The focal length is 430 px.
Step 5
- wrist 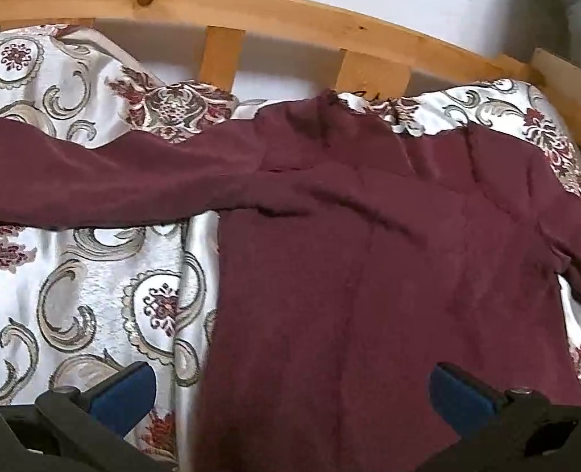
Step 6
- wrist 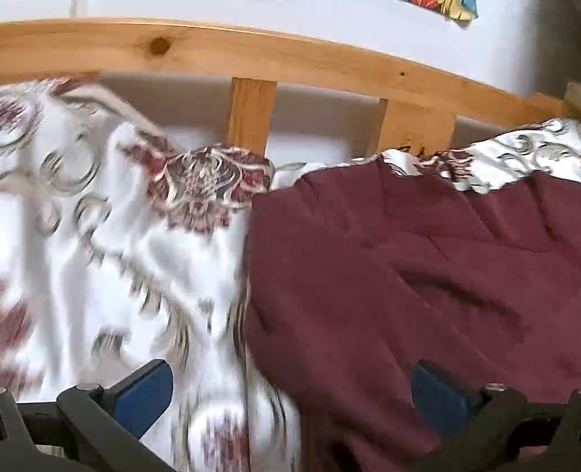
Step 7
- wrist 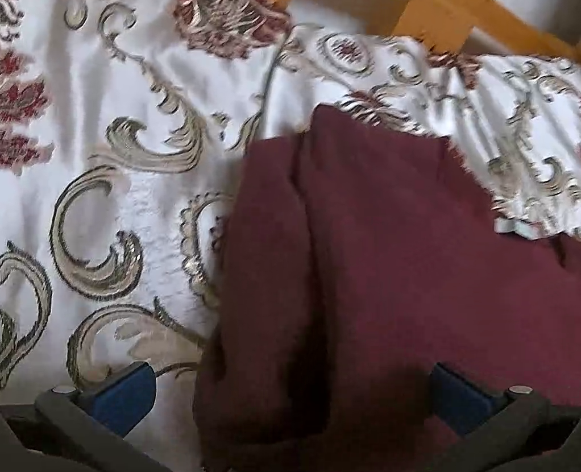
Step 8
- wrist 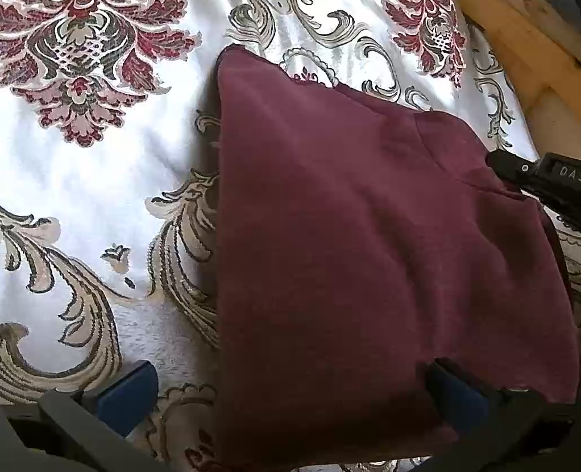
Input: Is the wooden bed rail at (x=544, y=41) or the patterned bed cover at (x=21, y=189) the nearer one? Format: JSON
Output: {"estimate": "patterned bed cover"}
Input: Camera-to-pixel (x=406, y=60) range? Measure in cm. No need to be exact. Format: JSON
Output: {"estimate_cm": 40}
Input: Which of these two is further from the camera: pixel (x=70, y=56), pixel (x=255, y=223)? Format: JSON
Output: {"estimate": "pixel (x=70, y=56)"}
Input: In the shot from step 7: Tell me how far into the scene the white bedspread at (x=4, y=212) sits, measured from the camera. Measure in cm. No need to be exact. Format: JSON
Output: {"estimate_cm": 16}
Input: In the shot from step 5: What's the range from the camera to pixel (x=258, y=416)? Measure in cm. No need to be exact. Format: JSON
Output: {"estimate_cm": 24}
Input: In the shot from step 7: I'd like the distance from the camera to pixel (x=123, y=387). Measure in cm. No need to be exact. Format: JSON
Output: {"estimate_cm": 11}
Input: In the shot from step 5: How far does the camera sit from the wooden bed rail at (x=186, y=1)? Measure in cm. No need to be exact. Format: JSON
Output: {"estimate_cm": 44}
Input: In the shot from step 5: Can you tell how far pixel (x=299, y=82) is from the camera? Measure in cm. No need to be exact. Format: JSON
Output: {"estimate_cm": 58}
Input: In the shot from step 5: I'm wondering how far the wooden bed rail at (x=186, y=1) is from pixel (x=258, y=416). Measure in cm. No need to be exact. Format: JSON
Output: {"estimate_cm": 45}
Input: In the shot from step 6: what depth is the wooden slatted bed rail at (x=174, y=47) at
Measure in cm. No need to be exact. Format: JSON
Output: {"estimate_cm": 39}
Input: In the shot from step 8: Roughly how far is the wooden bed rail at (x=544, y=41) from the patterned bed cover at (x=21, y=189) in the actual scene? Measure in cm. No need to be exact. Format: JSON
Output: {"estimate_cm": 58}
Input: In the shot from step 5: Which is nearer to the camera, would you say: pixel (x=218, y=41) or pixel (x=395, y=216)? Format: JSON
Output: {"estimate": "pixel (x=395, y=216)"}
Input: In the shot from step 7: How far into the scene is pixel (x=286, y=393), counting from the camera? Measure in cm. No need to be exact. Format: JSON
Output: {"estimate_cm": 16}
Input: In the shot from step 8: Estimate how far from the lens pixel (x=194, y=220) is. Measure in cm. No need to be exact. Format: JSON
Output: {"estimate_cm": 22}
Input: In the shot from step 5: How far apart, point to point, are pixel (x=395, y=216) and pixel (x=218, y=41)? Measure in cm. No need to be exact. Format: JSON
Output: {"estimate_cm": 31}
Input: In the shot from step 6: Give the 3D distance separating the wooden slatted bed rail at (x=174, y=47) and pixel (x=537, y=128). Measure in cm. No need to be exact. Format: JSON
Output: {"estimate_cm": 46}
